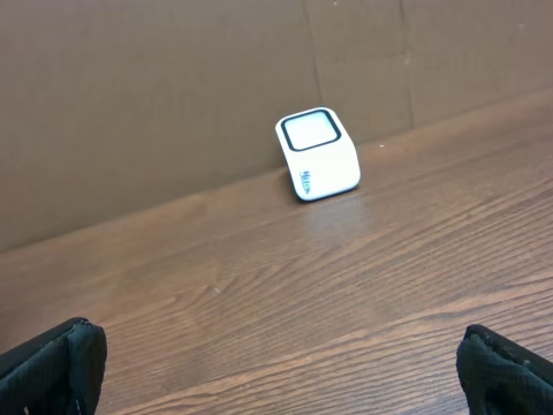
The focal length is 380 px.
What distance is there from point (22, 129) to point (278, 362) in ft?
1.738

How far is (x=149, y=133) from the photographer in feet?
1.935

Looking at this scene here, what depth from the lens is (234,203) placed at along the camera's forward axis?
1.836 ft

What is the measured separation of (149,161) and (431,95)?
18.89 inches

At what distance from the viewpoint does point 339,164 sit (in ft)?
1.579

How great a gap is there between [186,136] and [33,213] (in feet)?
0.966

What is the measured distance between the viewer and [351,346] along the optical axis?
0.959 ft

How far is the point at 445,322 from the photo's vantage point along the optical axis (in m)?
0.289

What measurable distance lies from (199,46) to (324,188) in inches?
10.84

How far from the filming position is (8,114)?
55.3 centimetres

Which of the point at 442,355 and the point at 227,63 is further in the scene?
the point at 227,63

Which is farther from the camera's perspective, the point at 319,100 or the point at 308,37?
the point at 319,100

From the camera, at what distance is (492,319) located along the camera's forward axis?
28.1 centimetres

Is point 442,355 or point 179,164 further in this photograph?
point 179,164

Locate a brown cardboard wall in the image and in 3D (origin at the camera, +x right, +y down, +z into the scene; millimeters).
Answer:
(138, 93), at (-206, -170, 561)

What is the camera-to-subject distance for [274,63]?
0.565 meters

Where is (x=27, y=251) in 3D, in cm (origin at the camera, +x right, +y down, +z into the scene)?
(-40.1, 7.1, 59.8)

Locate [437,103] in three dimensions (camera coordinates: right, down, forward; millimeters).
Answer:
(272, -176, 630)
